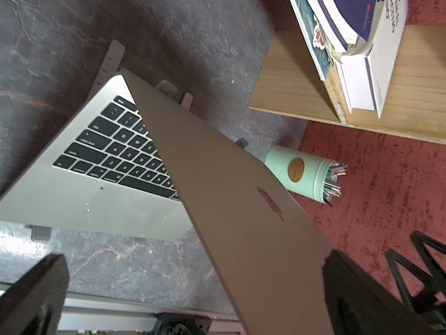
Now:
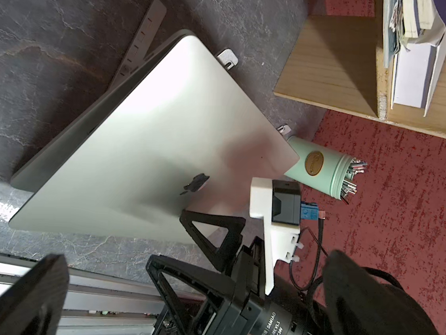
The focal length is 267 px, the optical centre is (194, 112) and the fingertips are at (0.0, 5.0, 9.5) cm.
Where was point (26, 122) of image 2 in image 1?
[1, 161]
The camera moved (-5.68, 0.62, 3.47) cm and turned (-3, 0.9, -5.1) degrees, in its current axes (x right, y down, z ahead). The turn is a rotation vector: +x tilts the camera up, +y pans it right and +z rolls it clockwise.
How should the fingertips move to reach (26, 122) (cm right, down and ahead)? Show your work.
Match in image 1: (1, 161)
Lens distortion: small
Without the rotation = (1, 161) rotated by (3, -0.9, 5.1) degrees = (-7, 130)
Parallax in x = -7 - 26 = -33 px
Pixels from centre = -7 - 194 = -201 px
Depth = (focal length * move right - pixels from centre * move ahead) / parallax = (267 * (-5.68) - (-201) * 3.47) / (-33) = (-1516.56 - (-697.47)) / (-33) = -819.09 / (-33) = 24.8 cm
Right of the camera = (x - centre x) * depth / focal length = (26 - 194) * 24.8 / 267 = -15.6 cm
Down from the camera = (y - centre y) * depth / focal length = (122 - 112) * 24.8 / 267 = 0.9 cm
From the fingertips = (right, down, depth) - fingertips = (-15.6, 0.9, 24.8) - (0.0, 5.0, 9.5) = (-15.6, -4.1, 15.3) cm
Would the fingertips close on that exact spot? no
